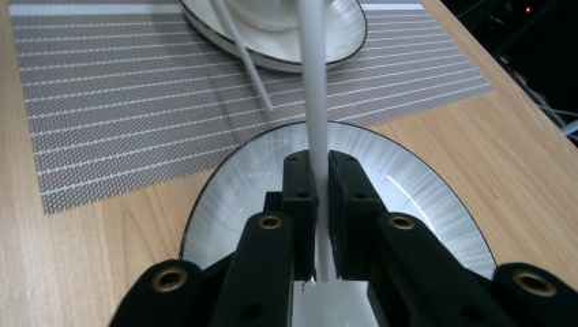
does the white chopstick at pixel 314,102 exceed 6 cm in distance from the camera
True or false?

true

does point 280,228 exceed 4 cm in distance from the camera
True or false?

true

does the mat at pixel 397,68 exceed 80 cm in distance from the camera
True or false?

false

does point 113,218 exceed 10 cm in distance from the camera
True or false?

true

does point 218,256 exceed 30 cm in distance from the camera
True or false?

false

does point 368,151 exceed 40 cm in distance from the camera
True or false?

false

